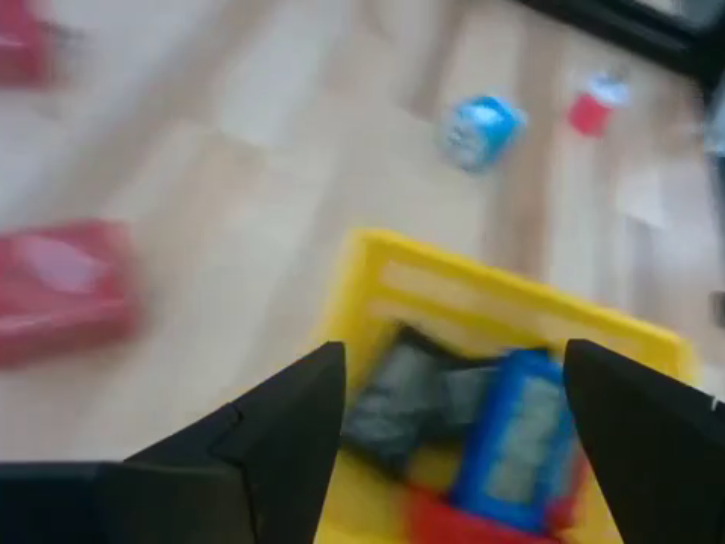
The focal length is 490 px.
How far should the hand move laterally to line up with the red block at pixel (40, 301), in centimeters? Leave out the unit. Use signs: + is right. -14.9
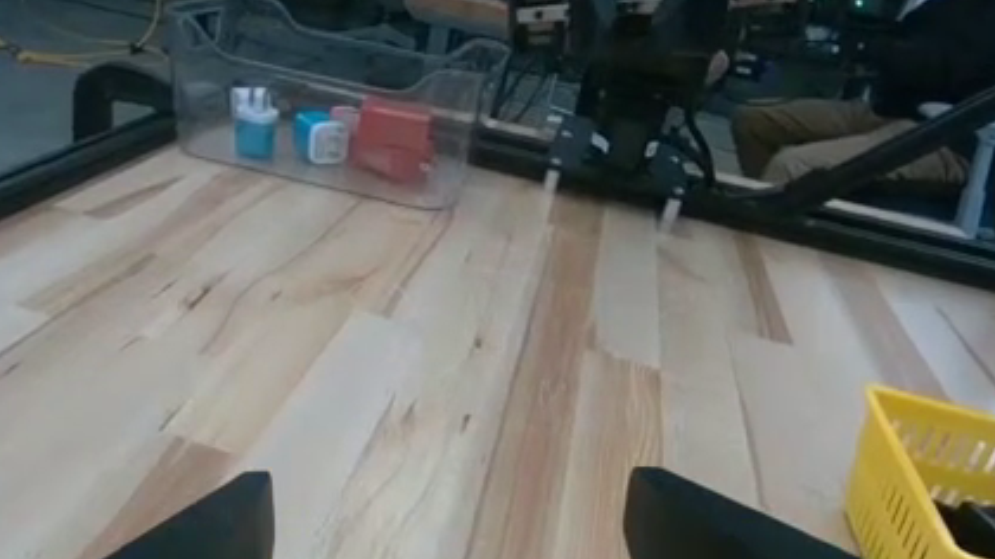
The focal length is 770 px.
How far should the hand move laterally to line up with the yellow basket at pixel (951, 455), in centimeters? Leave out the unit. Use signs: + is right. 23.6
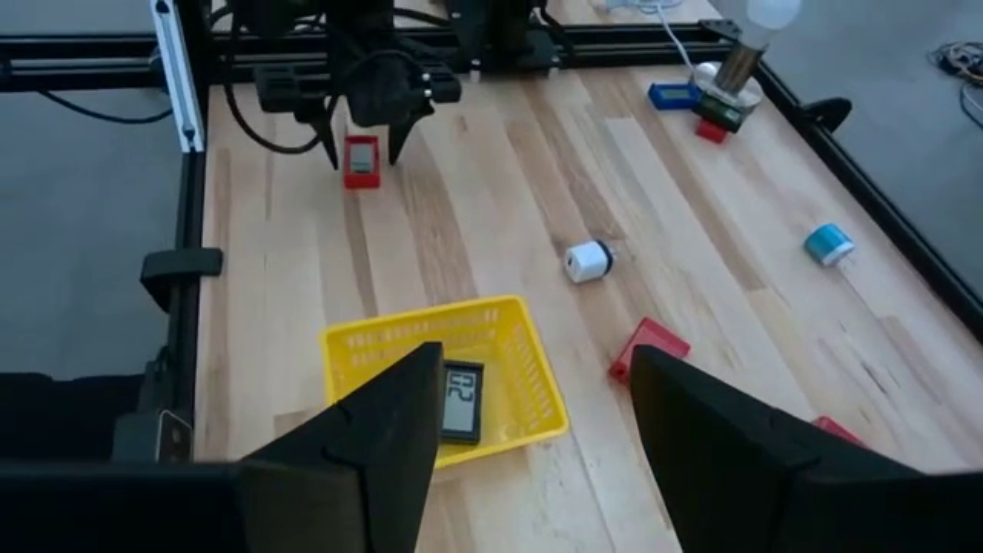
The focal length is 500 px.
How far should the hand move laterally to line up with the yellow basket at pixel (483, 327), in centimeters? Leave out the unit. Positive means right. -2.0
